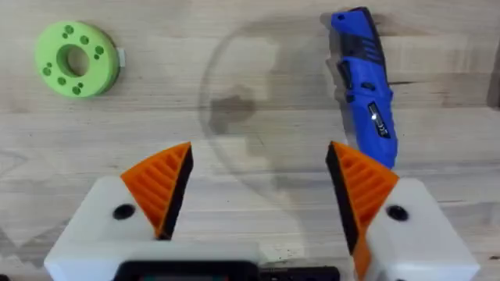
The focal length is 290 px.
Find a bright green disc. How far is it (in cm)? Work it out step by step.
Location: (66, 35)
Edges: (76, 22), (76, 97)
Apparent size = 97 - 22 = 75 px
Real size ≈ 8.6 cm
Distance from the camera = focal length * real size / apparent size = 290 * 8.6 / 75 = 33.3 cm
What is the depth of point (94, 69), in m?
0.337
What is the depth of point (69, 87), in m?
0.342
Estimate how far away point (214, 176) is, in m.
0.396
